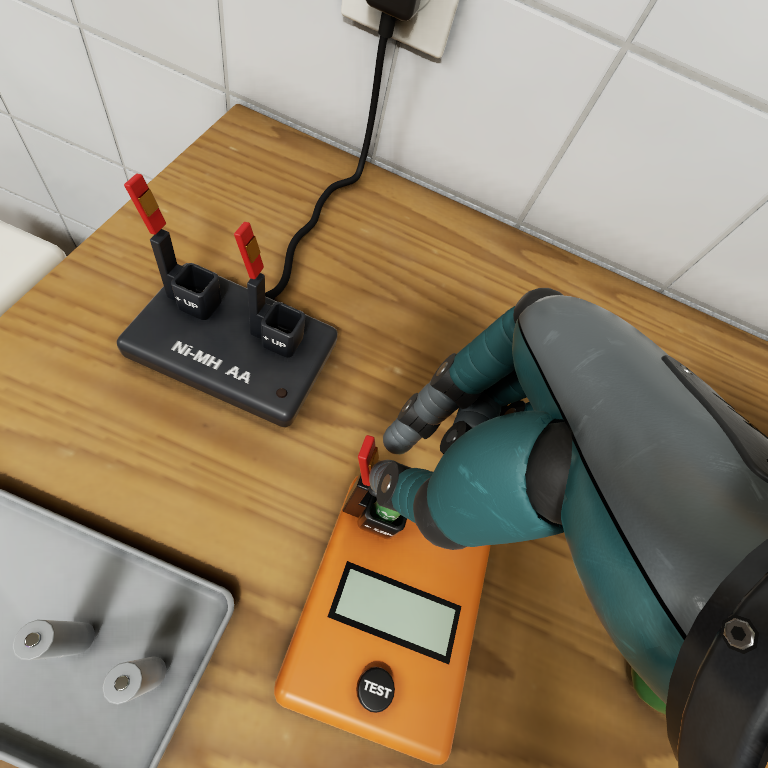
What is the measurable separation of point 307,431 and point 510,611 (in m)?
0.166

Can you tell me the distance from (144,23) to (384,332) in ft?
1.208

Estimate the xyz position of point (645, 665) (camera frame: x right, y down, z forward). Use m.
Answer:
(0.040, 0.044, 0.070)

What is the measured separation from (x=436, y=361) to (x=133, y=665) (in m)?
0.252

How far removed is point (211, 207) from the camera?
370 mm

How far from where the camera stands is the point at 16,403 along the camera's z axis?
0.266 metres

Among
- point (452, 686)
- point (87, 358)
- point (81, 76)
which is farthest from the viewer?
point (81, 76)

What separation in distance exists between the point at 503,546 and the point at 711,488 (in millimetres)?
237

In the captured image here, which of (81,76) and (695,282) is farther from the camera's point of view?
(81,76)

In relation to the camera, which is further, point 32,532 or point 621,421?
point 32,532

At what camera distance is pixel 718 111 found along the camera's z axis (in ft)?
1.044

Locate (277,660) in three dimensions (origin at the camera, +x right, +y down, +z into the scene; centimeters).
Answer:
(-5.5, 14.3, 23.5)

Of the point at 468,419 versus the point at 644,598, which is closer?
the point at 644,598

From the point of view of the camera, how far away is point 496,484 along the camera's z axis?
99 mm

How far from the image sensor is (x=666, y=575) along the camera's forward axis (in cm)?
6.6

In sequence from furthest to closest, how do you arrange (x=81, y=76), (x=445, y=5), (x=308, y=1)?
(x=81, y=76)
(x=308, y=1)
(x=445, y=5)

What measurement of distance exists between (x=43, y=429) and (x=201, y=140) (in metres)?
0.284

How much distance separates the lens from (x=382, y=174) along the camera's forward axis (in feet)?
1.433

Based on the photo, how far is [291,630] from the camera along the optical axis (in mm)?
242

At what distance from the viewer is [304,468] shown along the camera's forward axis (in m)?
0.285

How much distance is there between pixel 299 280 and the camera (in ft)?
1.163

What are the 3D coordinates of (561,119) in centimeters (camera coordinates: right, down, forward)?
(13.9, -20.8, 35.7)

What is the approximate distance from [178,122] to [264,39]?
15.6 centimetres
